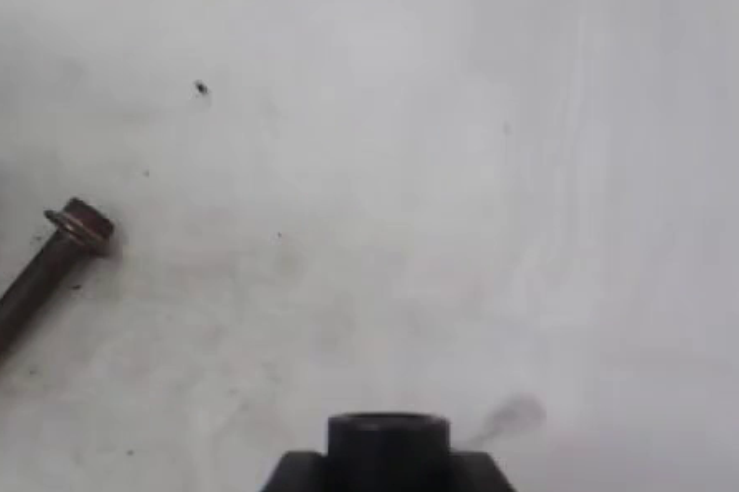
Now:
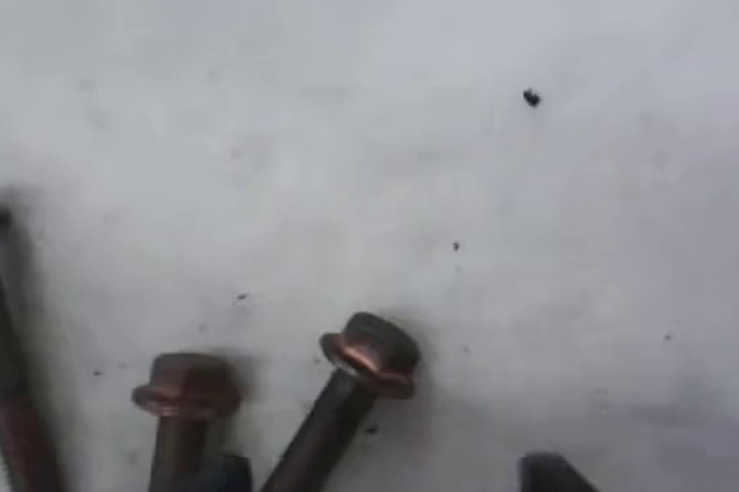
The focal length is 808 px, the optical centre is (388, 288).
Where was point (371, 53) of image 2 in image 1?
[99, 53]
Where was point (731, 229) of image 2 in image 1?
[317, 174]
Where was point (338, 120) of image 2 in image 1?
[71, 90]
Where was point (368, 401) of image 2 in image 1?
[76, 256]
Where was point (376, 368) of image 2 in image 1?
[83, 225]
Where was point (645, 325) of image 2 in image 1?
[265, 225]
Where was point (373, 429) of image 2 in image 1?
[78, 286]
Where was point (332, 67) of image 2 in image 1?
[70, 58]
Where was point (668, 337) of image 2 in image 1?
[278, 232]
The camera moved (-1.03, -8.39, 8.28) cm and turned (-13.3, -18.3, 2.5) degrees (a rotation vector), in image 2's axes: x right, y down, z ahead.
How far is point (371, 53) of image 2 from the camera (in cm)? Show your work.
Same point in image 1: (99, 53)
Lens distortion: small
Corrected for the turn = (99, 53) rotated by (13.3, 18.3, -2.5) degrees = (341, -139)
Shift in y = -139 - 53 = -192 px
Pixels from centre = -139 - 288 = -427 px
Depth = (focal length * move down - pixels from centre * move ahead) / shift = (808 * (-8.39) - (-427) * 8.28) / (-192) = (-6779.12 - (-3535.56)) / (-192) = -3243.56 / (-192) = 16.9 cm
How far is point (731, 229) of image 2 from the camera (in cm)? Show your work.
Same point in image 1: (317, 174)
Lens distortion: small
Corrected for the turn = (317, 174) rotated by (13.3, 18.3, -2.5) degrees = (574, -37)
Shift in y = -37 - 229 = -266 px
Pixels from centre = -37 - 288 = -325 px
Depth = (focal length * move down - pixels from centre * move ahead) / shift = (808 * (-8.39) - (-325) * 8.28) / (-266) = (-6779.12 - (-2691)) / (-266) = -4088.12 / (-266) = 15.4 cm
